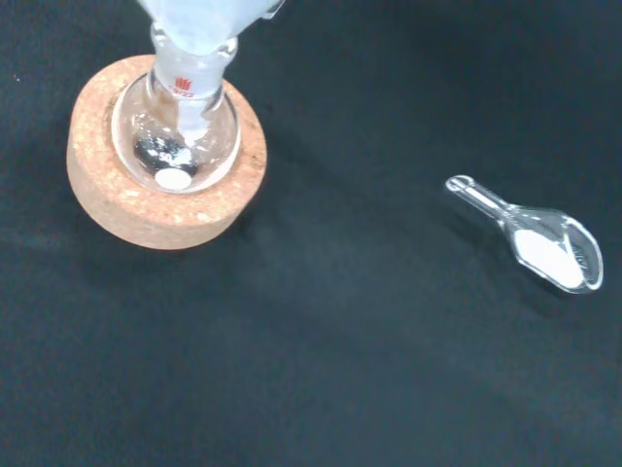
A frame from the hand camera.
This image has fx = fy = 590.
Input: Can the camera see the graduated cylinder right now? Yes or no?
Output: no
